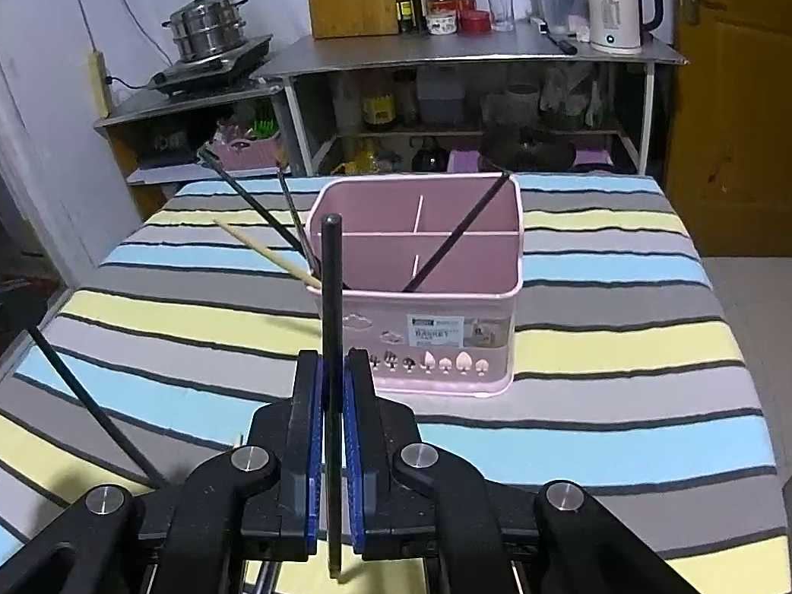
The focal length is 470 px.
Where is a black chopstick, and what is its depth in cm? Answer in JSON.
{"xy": [434, 261], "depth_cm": 27.4}
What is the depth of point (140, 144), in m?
1.628
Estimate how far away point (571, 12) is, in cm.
109.2
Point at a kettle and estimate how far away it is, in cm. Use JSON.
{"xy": [616, 0], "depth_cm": 84.2}
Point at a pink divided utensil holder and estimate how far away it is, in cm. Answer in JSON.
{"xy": [442, 336], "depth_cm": 31.0}
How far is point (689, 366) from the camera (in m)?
0.283
